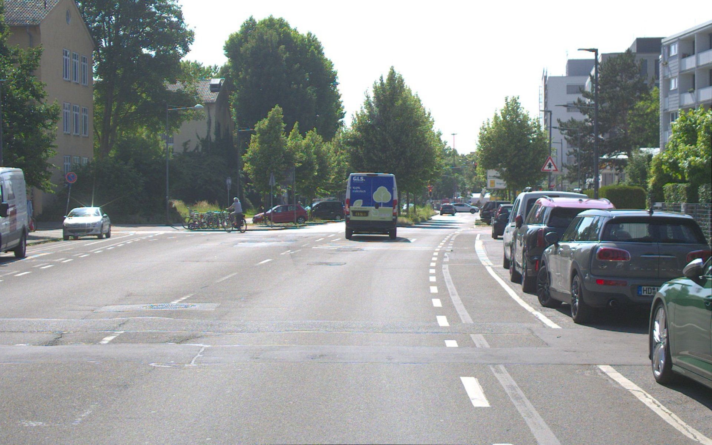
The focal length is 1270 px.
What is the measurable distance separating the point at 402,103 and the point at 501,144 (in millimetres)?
6736

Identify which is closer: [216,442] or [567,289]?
[216,442]

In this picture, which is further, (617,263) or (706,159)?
(706,159)

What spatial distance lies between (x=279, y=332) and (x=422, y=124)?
2616 inches

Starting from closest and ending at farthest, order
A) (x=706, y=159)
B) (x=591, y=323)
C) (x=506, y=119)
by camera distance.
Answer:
(x=591, y=323) < (x=706, y=159) < (x=506, y=119)

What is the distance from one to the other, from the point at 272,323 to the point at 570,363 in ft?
14.2

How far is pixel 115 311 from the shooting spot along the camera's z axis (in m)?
16.5

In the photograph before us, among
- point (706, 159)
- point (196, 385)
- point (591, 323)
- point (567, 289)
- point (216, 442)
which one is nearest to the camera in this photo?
point (216, 442)

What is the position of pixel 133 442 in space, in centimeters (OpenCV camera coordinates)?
(-134, 136, 775)

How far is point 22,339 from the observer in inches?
526

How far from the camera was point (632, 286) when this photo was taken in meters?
15.4

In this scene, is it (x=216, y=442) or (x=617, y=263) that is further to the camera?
(x=617, y=263)

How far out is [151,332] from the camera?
13846 mm

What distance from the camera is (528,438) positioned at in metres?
8.06

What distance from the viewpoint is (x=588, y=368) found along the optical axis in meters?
11.4

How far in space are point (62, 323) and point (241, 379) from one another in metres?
5.09

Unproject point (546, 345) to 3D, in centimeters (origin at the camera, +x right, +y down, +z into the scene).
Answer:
(198, 130, 1306)

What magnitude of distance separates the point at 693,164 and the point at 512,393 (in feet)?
89.2

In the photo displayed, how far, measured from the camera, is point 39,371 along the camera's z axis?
10.8 metres

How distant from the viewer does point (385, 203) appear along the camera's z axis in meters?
49.0

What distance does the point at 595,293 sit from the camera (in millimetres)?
15521

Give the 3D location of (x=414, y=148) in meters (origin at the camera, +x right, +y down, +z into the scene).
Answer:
(3.77, -4.32, 79.19)

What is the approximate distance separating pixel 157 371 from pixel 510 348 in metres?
3.69
